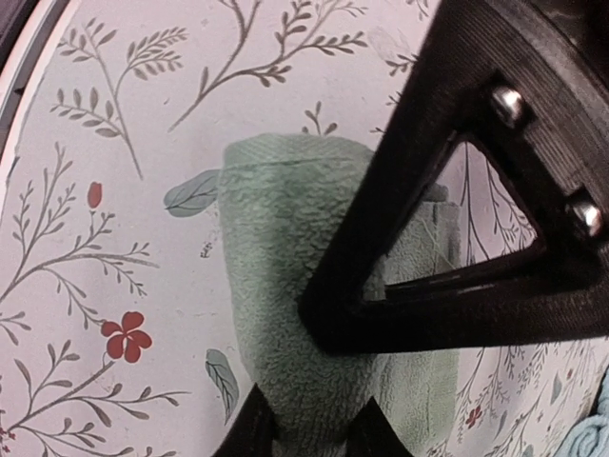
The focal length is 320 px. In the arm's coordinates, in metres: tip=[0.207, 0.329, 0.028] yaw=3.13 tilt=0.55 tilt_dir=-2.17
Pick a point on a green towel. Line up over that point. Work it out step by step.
Green towel: pixel (288, 186)
Going straight down, the gripper lands at: (291, 366)
Gap right in the picture ≈ -0.010 m
Gap up in the picture ≈ 0.061 m
Picture right, in the arm's axes = (cos(yaw), sin(yaw)) = (cos(3.13), sin(3.13)) = (-1.000, 0.012)
Picture up, in the arm's axes = (-sin(yaw), cos(yaw)) = (-0.012, -1.000)
Move = gap right · picture right + gap up · picture up = -0.010 · (-1.000, 0.012) + 0.061 · (-0.012, -1.000) = (0.009, -0.061) m
Goal = tip + move = (0.207, 0.329) + (0.009, -0.061) = (0.216, 0.268) m
Distance to move = √(0.009² + (-0.061)²) = 0.062 m
Already lined up (within 0.02 m)? 0.062 ≥ 0.02, so no
